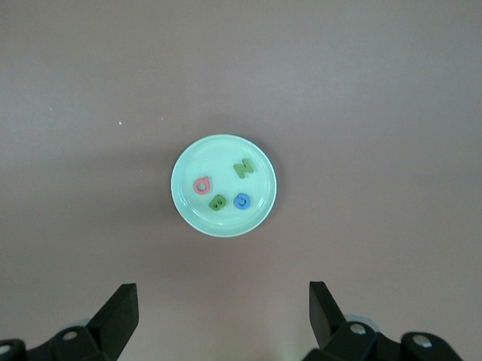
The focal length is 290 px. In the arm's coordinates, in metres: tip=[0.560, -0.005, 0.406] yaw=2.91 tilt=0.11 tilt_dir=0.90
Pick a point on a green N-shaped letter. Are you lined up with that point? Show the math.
Green N-shaped letter: at (243, 168)
Going straight down, the gripper lands at: (244, 167)
Error right in the image ~ -0.002 m
Error up in the image ~ -0.003 m
Image right, in the arm's axes = (cos(yaw), sin(yaw)) = (cos(2.91), sin(2.91)) = (-0.973, 0.230)
Image up, in the arm's axes = (-sin(yaw), cos(yaw)) = (-0.230, -0.973)
Move = error right * image right + error up * image up = -0.002 * (-0.973, 0.230) + (-0.003) * (-0.230, -0.973) = (0.003, 0.002) m
Goal = tip + move = (0.560, -0.005) + (0.003, 0.002) = (0.563, -0.003) m
Length of the move = sqrt(0.003**2 + 0.002**2) = 0.004 m
Lined up (within 0.02 m)? 0.004 < 0.02, so yes
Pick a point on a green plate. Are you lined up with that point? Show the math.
Green plate: at (223, 180)
Going straight down, the gripper lands at: (244, 167)
Error right in the image ~ -0.043 m
Error up in the image ~ -0.028 m
Image right, in the arm's axes = (cos(yaw), sin(yaw)) = (cos(2.91), sin(2.91)) = (-0.973, 0.230)
Image up, in the arm's axes = (-sin(yaw), cos(yaw)) = (-0.230, -0.973)
Move = error right * image right + error up * image up = -0.043 * (-0.973, 0.230) + (-0.028) * (-0.230, -0.973) = (0.048, 0.017) m
Goal = tip + move = (0.560, -0.005) + (0.048, 0.017) = (0.608, 0.012) m
Length of the move = sqrt(0.048**2 + 0.017**2) = 0.051 m
Lined up (within 0.02 m)? 0.051 >= 0.02, so no
